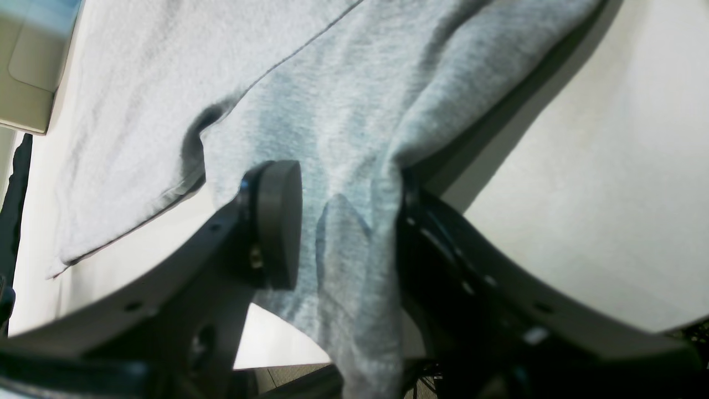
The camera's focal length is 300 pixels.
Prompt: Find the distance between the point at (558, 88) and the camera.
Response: Approximately 8.9 cm.

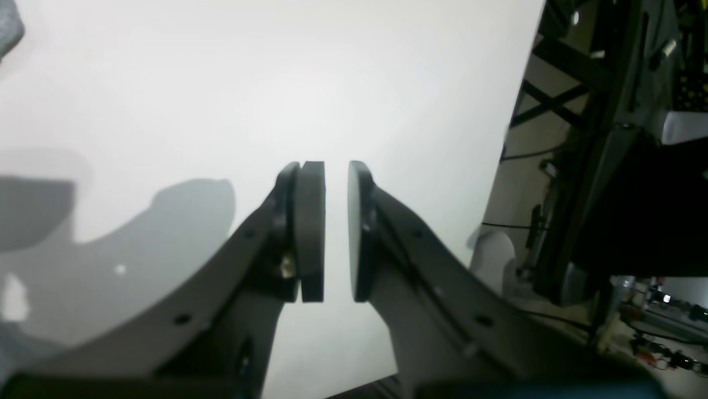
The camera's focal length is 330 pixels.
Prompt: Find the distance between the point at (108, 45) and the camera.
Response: Approximately 14.4 cm.

